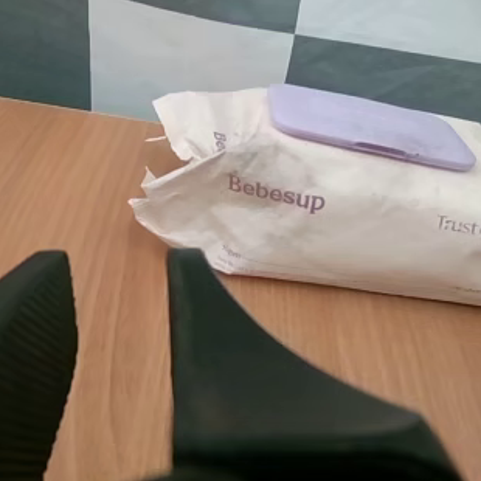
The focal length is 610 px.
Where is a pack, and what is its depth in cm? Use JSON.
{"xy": [356, 210], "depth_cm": 29.4}
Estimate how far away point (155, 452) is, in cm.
24.0
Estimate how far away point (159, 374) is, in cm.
27.1
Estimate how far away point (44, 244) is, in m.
0.33
